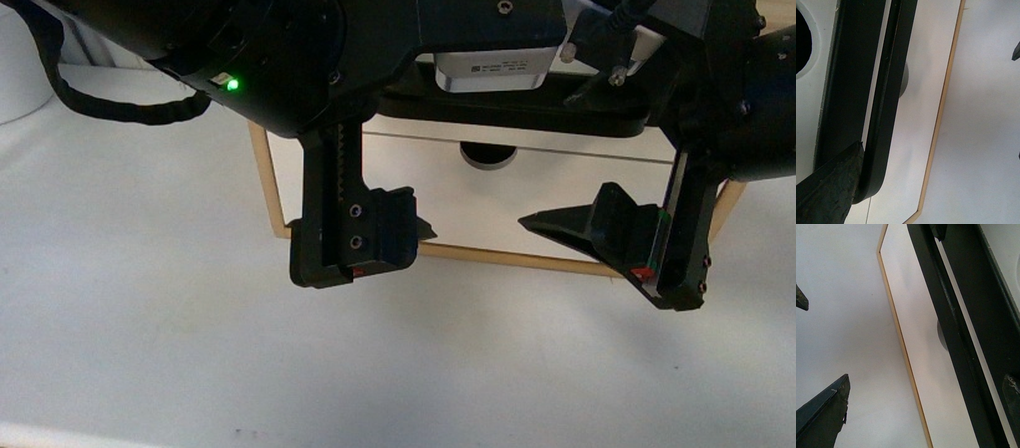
**Question:** Distance and direction, both horizontal and vertical, from the gripper's aim to the drawer at (799, 121)?
[a] 2.8 inches to the right, then 0.8 inches up
[b] 2.8 inches to the left, then 0.8 inches up
**Answer:** b

